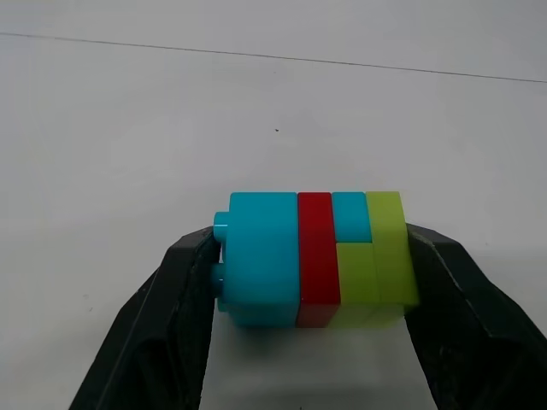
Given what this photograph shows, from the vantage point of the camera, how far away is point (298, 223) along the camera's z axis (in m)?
0.09

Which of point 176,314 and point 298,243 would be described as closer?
point 176,314

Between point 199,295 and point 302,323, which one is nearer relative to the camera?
point 199,295

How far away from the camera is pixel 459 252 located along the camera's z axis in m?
0.07

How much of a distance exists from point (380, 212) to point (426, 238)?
0.01 metres

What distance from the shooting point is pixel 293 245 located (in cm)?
8.5

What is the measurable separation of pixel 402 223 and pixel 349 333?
0.04 meters

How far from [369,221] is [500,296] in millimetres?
33

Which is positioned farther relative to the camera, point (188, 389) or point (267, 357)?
point (267, 357)

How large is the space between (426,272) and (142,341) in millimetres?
61

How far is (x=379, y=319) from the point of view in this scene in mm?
93

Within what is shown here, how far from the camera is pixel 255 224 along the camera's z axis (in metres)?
0.09

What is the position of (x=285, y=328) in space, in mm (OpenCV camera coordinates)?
(5, 37, 101)

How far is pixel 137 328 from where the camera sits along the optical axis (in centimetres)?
6.1

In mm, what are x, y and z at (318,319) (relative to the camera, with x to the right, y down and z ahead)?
(14, 32, 93)

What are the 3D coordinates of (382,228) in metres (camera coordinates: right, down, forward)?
(0.029, 0.006, 0.087)

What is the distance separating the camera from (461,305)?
0.209ft

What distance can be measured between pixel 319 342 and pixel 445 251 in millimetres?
47

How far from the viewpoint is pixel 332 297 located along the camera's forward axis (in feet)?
0.26

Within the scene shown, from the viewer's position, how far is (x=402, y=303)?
7.8 cm

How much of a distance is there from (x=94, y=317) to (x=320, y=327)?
75mm
